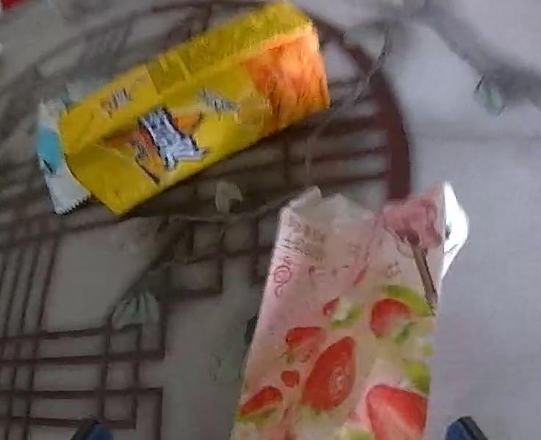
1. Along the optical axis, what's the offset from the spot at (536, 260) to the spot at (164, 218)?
About 62 mm further away.
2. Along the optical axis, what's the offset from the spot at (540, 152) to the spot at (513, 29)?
About 61 mm further away.
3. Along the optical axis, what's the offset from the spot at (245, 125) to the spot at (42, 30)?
About 226 mm further away.
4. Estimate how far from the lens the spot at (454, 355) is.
Roughly 158 mm from the viewpoint.
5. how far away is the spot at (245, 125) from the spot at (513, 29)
About 200 mm, straight-line.
